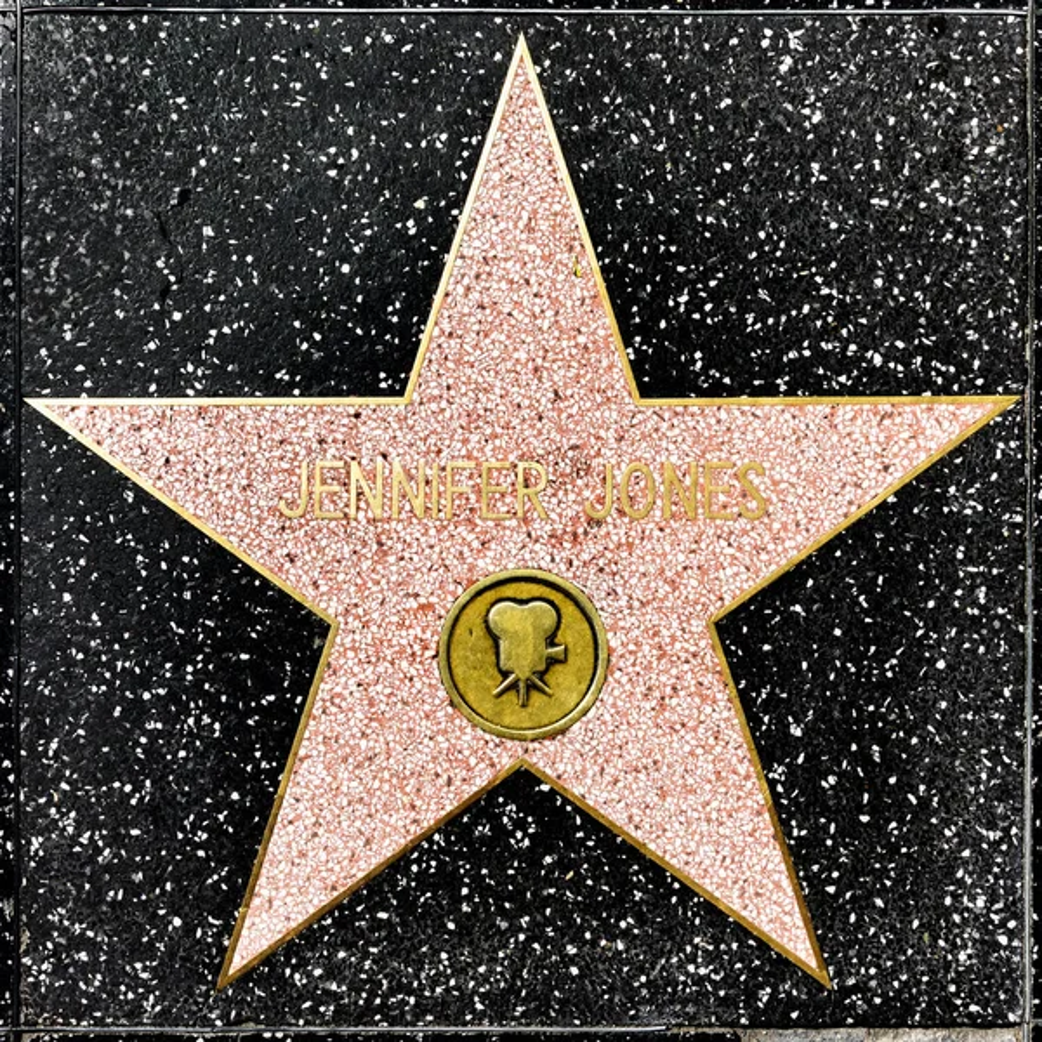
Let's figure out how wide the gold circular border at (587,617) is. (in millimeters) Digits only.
156
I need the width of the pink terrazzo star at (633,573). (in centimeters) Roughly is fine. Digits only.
86
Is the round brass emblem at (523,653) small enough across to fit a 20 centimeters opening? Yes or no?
Yes
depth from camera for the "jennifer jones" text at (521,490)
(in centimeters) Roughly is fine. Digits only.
113
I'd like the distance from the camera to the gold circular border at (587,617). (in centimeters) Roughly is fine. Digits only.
112
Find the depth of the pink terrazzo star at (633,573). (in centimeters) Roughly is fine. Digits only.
113
